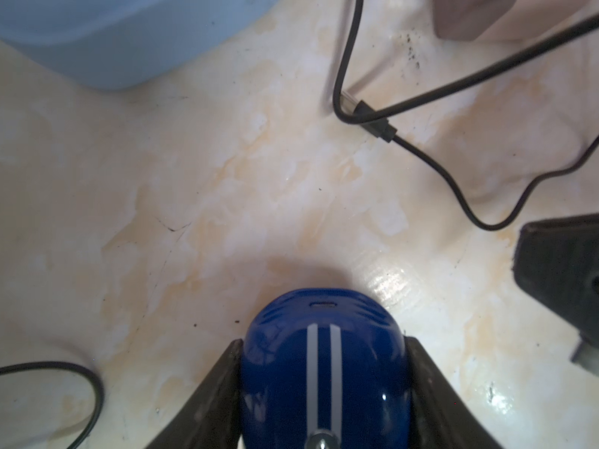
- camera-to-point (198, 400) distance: 7.0 centimetres
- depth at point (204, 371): 10.8 centimetres
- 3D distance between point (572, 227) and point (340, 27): 10.1 centimetres
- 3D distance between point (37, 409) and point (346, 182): 14.5 centimetres
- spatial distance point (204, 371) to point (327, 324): 6.5 centimetres
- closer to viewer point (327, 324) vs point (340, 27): point (327, 324)
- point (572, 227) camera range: 5.8 centimetres
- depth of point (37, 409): 10.5 centimetres
